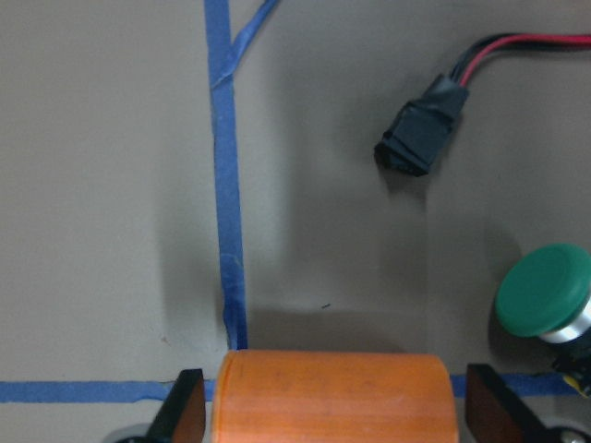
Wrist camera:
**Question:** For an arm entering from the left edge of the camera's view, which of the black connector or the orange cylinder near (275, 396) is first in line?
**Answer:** the orange cylinder

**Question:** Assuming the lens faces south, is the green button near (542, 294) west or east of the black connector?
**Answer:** west

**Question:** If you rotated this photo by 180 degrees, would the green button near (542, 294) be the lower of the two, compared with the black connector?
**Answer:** no

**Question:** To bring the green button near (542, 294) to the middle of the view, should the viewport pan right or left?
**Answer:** right

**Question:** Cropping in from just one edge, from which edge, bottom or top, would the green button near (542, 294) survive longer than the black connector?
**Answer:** top

